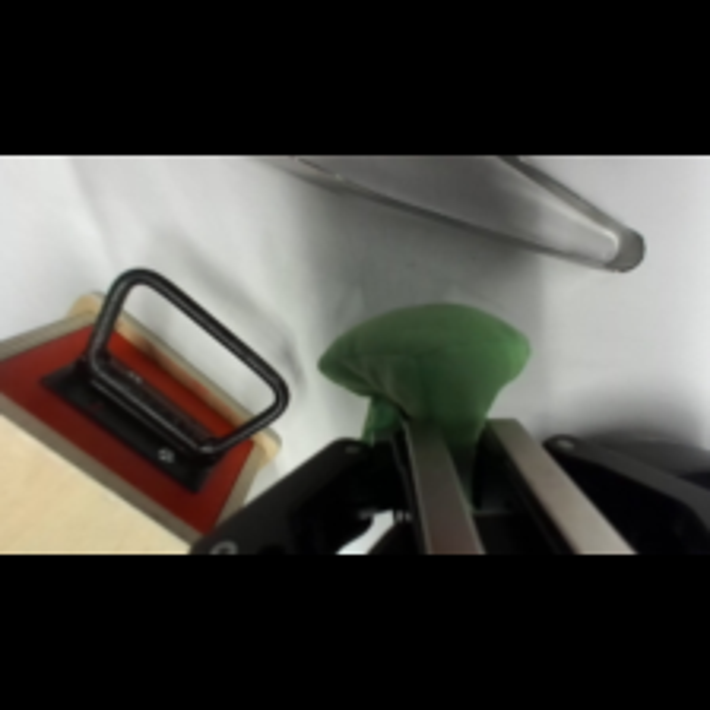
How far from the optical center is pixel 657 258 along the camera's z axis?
0.213 metres

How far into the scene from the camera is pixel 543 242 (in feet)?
0.696

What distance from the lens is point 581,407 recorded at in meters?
0.246

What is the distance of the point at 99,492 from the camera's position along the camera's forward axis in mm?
152

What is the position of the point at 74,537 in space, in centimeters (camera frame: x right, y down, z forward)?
(-11.6, 7.3, 15.8)

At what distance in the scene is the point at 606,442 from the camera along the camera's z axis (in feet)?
0.833

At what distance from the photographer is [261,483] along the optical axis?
269mm

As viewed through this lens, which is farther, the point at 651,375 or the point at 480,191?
the point at 651,375

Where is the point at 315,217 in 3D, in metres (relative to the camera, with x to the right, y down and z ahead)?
(-0.023, -0.079, 0.211)

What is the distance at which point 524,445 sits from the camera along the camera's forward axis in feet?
0.331

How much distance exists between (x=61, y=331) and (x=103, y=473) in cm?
8.9

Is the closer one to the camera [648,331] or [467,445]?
[467,445]

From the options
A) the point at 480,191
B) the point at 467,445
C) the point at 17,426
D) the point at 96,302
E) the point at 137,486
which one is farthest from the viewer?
the point at 96,302

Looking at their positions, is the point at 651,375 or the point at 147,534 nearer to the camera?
the point at 147,534

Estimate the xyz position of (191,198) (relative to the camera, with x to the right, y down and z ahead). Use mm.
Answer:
(-90, -88, 209)

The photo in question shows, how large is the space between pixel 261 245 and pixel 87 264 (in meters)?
0.104

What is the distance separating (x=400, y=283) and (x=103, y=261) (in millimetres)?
173

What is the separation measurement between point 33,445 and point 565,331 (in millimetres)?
266

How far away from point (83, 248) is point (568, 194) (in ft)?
0.888

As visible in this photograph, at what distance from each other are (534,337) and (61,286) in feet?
0.931

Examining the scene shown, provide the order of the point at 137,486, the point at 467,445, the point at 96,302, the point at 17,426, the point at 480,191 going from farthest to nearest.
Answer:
the point at 96,302
the point at 480,191
the point at 137,486
the point at 17,426
the point at 467,445

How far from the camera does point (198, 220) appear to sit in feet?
0.698

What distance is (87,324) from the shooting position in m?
0.213
